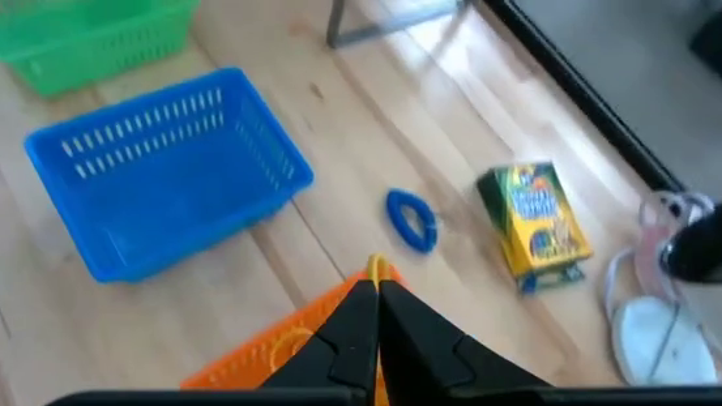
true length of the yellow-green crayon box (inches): 4.6
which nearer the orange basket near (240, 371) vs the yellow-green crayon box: orange basket
